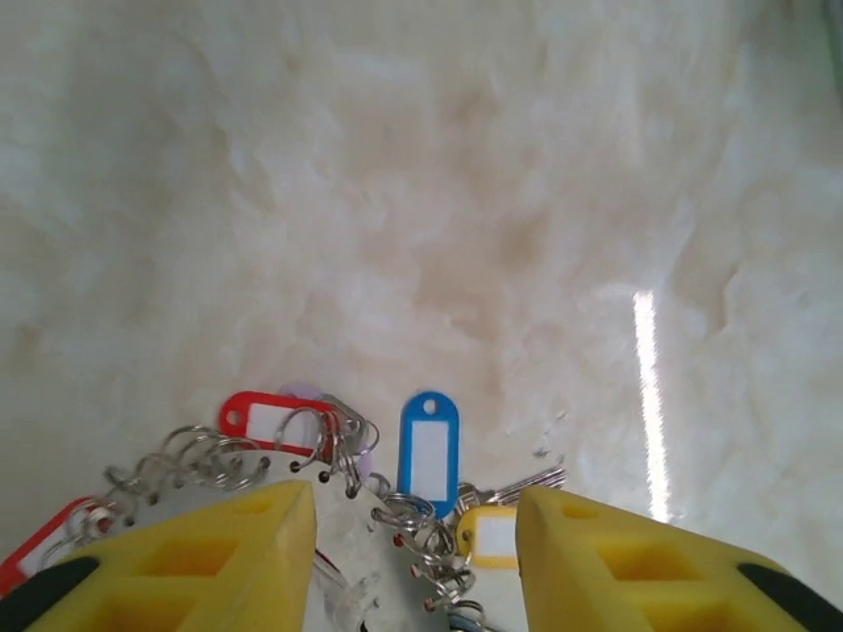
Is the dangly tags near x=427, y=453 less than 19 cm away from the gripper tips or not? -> Yes.
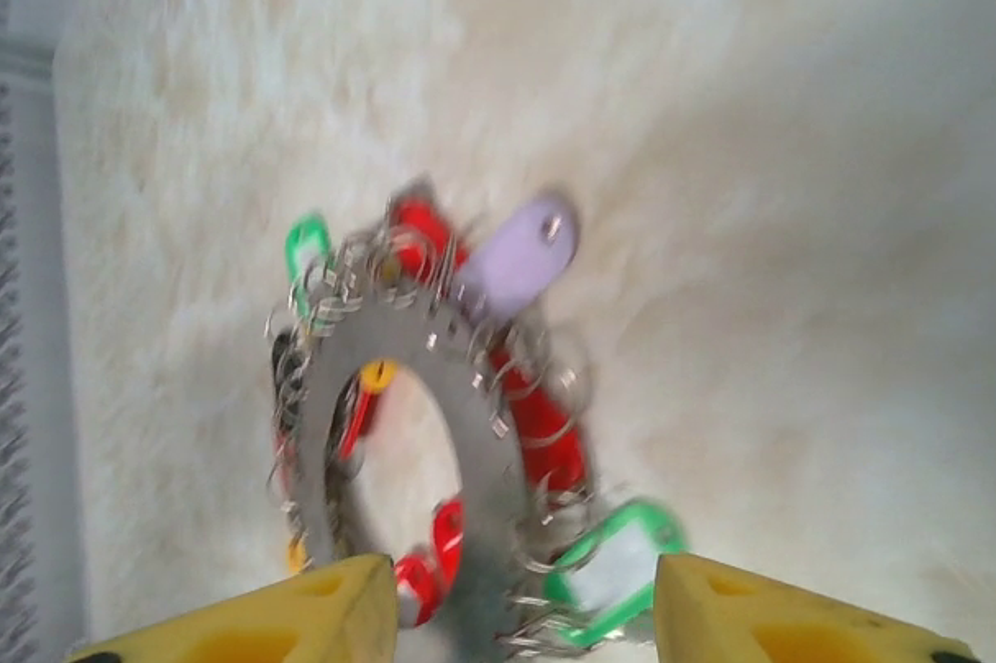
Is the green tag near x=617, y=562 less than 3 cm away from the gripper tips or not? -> No.
